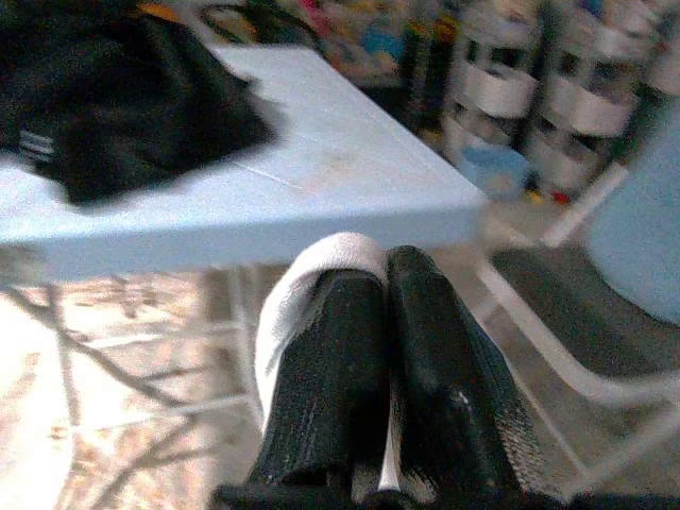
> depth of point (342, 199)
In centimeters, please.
38.4 centimeters
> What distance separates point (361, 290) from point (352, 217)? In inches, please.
11.5 inches
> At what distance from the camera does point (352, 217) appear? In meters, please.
0.364 meters
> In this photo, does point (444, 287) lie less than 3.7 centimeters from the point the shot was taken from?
no
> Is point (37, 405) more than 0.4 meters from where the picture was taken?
yes
